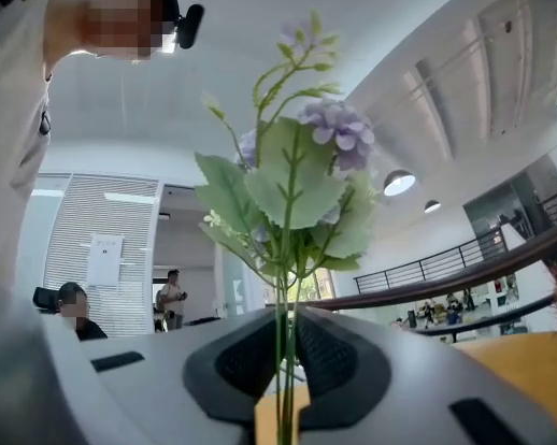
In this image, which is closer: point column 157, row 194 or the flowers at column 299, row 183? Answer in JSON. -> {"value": "flowers at column 299, row 183"}
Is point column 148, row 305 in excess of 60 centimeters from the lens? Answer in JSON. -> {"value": true}
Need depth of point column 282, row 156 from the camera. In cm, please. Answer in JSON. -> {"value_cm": 9.3}
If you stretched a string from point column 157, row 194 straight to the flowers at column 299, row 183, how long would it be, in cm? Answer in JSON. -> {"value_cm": 197.4}
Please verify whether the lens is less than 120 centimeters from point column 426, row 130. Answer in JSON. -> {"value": false}
